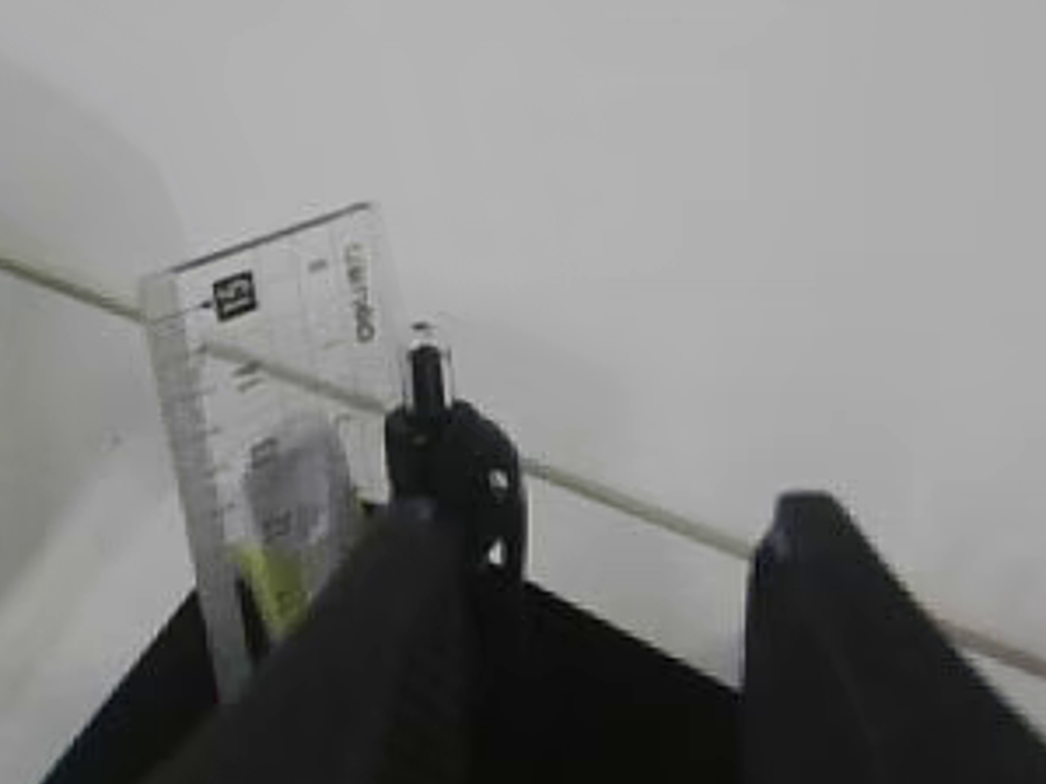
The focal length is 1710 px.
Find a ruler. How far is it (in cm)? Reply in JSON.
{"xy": [274, 334], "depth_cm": 19.3}
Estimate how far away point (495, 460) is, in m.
0.202
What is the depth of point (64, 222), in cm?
37.4
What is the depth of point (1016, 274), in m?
0.382
